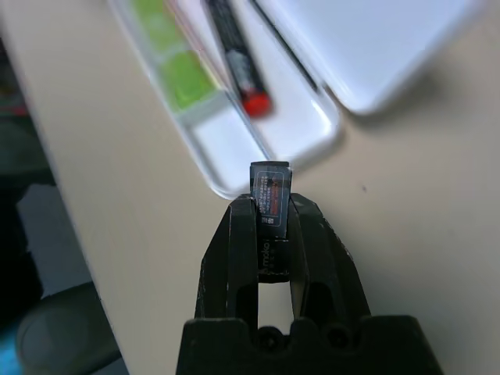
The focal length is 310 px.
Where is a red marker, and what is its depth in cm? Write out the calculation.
Position in the image: (254, 97)
Edge pixels: (226, 61), (249, 51)
Span in the image = sqrt((249 - 226)^2 + (61 - 51)^2) = 25 px
True span: about 1.5 cm
Distance = focal length * true span / span in the image = 310 * 1.5 / 25 = 18.6 cm
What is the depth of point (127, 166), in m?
0.193
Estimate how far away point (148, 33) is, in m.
0.210
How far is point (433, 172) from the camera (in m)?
0.170
